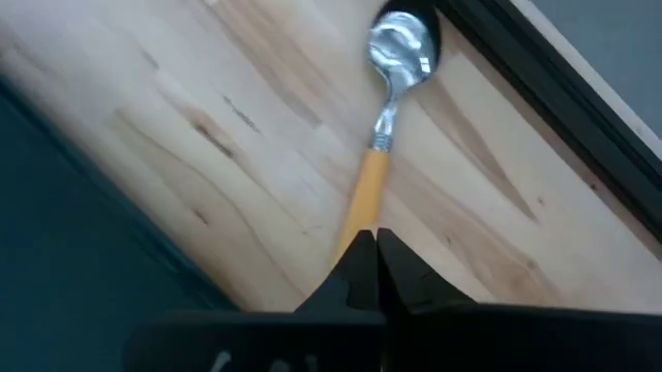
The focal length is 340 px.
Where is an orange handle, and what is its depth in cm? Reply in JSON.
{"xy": [362, 218], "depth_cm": 19.6}
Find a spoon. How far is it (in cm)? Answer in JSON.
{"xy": [405, 37], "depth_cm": 19.7}
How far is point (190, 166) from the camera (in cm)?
19.6
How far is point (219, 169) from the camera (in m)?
0.20
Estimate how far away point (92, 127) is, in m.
0.19
